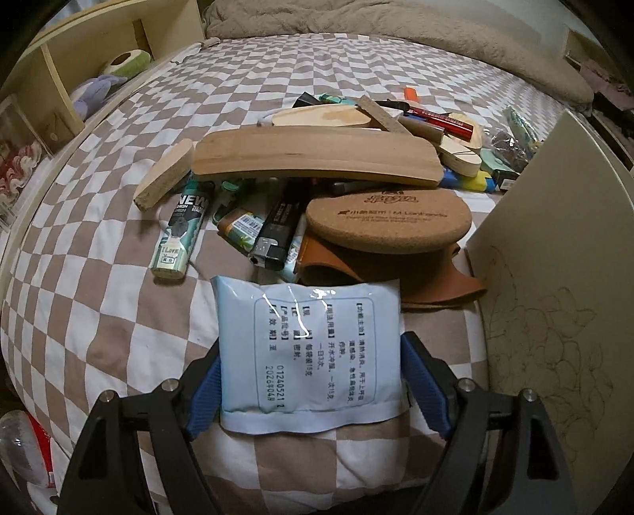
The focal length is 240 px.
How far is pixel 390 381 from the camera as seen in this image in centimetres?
9.4

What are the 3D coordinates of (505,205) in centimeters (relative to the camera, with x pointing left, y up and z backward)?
(-10.3, 3.6, -9.9)

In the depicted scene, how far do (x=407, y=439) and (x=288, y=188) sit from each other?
16.7cm

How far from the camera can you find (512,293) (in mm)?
96

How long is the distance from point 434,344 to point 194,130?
11.86 inches

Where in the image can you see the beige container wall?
(555,277)

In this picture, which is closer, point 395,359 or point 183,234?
point 395,359

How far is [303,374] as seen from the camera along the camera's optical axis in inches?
3.53

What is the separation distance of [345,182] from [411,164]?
4.5 centimetres

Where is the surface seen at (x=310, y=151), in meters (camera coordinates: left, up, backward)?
(0.003, 0.075, -0.138)

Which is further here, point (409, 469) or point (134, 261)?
point (134, 261)

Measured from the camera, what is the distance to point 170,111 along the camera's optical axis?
0.251 metres

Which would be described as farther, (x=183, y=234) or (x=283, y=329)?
(x=183, y=234)

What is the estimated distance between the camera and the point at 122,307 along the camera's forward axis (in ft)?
0.388

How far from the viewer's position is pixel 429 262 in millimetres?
120

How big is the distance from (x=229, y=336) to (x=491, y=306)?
13.9 cm

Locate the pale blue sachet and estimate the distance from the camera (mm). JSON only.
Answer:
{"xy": [311, 354], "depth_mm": 91}

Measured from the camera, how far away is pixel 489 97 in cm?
32.0

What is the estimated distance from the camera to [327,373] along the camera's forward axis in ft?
0.298
